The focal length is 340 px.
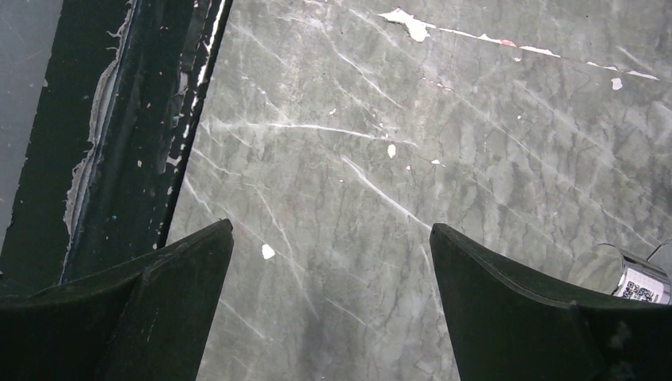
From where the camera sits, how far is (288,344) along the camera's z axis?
230mm

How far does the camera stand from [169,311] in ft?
0.32

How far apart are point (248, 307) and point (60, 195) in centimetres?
15.8

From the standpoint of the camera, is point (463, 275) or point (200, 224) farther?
point (200, 224)

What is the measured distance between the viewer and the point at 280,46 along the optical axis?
0.23 metres

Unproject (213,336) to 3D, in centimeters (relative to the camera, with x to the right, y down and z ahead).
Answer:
(-8.9, 10.2, 23.6)

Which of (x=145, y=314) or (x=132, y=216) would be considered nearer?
(x=145, y=314)

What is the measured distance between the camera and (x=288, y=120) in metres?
0.23

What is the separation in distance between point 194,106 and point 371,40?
0.424 ft

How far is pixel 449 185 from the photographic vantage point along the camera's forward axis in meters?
0.22

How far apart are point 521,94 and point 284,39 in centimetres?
15.9

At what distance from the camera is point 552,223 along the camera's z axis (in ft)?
0.70

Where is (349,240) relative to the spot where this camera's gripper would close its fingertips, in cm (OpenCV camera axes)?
(1.1, 1.5, 7.7)

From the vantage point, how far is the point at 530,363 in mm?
68

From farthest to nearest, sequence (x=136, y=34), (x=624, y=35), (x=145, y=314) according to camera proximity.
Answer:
(x=136, y=34) → (x=624, y=35) → (x=145, y=314)

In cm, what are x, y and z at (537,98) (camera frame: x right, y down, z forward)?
(12.3, -5.7, 21.4)

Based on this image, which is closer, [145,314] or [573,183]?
[145,314]

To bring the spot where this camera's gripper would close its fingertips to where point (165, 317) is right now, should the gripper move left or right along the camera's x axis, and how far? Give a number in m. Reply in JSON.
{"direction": "left", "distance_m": 0.044}

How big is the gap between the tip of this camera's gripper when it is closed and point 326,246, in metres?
0.08

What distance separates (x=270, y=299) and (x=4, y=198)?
21.2 cm

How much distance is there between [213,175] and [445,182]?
15.6 centimetres

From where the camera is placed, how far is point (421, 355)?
221mm

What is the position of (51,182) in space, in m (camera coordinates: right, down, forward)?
(-0.210, -0.005, 0.245)

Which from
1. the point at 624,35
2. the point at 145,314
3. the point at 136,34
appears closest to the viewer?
the point at 145,314

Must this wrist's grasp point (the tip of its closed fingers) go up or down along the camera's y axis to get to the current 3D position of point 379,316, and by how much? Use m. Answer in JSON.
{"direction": "down", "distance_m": 0.064}

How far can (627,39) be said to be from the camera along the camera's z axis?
0.21 metres

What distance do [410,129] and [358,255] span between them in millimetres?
89
